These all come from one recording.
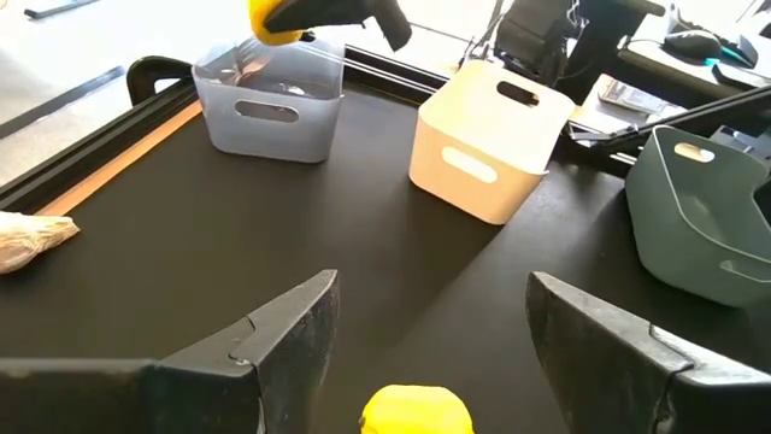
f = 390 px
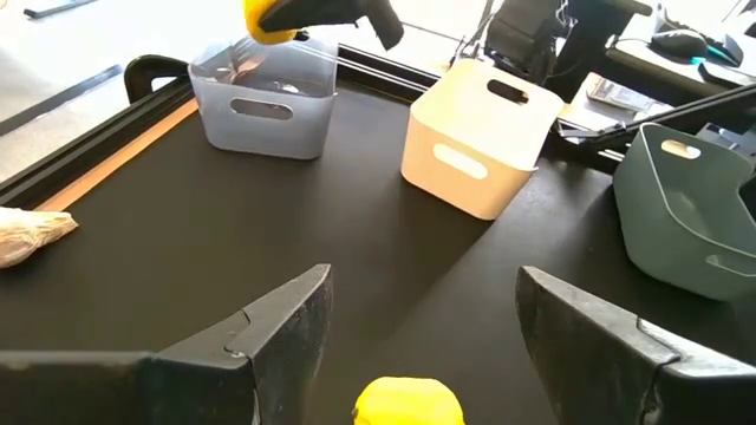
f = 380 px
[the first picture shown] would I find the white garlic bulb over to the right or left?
Left.
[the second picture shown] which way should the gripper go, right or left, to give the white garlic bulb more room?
Right.
